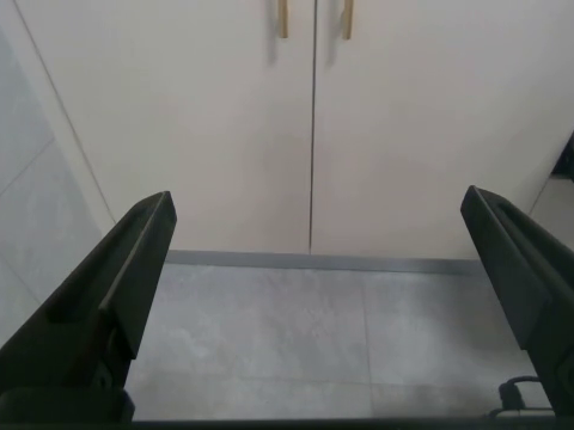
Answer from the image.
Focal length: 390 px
Estimate depth: the cabinet doors located at <414, 108>. Answer: 59.4 cm
Please estimate how far the cabinet doors located at <414, 108> lies from point <408, 392>. Answer: 54.2 cm
From where this photo was taken, how far away is point <202, 258>? Answer: 99.1 cm
Looking at this photo, is point <389, 240> farther from the camera than point <527, 141>? Answer: Yes
